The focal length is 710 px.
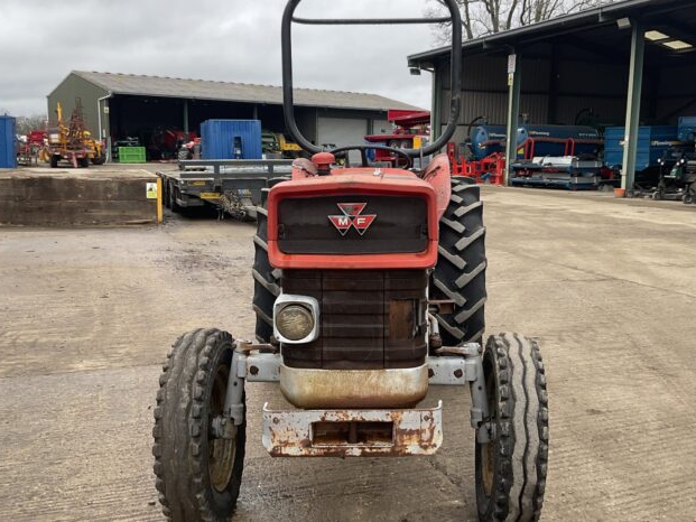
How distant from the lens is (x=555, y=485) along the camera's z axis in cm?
294

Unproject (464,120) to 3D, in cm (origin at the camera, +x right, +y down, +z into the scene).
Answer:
(438, -528, 2662)

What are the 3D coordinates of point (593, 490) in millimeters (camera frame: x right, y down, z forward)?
(1014, 947, 2906)

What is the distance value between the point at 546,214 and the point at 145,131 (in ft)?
98.5

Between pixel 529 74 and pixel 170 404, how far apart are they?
2663 centimetres

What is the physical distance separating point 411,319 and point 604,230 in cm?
977

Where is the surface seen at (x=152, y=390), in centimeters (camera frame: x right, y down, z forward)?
(-110, 73, 409)

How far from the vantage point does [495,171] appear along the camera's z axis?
23806 mm

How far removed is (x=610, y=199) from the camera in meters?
17.7

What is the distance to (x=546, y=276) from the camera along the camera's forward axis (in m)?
7.42

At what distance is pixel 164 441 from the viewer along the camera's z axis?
2.39 m

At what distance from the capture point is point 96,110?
3909 centimetres

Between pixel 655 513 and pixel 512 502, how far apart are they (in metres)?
0.78

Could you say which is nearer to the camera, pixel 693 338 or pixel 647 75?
pixel 693 338

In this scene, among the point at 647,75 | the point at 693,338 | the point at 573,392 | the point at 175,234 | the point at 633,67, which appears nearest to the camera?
the point at 573,392

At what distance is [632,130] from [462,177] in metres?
16.0

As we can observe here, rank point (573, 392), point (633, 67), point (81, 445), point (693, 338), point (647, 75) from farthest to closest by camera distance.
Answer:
point (647, 75) → point (633, 67) → point (693, 338) → point (573, 392) → point (81, 445)

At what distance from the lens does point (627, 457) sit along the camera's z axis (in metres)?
3.21

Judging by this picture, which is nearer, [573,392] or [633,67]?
[573,392]

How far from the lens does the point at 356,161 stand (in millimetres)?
3769

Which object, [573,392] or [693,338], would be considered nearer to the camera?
[573,392]

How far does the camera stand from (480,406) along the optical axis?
8.40 feet

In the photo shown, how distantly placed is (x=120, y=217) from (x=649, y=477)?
33.5 feet
